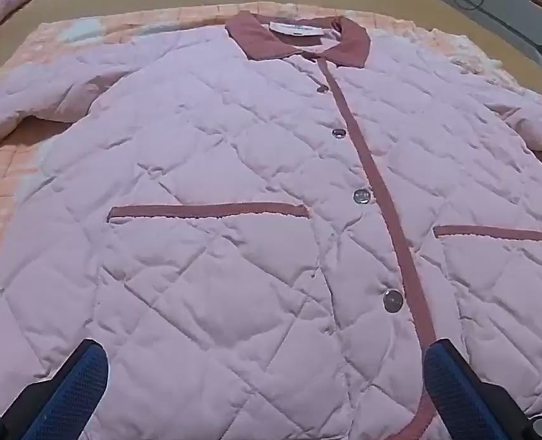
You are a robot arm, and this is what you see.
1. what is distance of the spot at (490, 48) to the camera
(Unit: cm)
About 79.7 centimeters
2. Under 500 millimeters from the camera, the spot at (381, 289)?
Yes
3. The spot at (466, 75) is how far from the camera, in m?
About 0.548 meters
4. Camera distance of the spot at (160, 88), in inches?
About 16.2 inches
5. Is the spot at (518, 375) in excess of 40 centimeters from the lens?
No
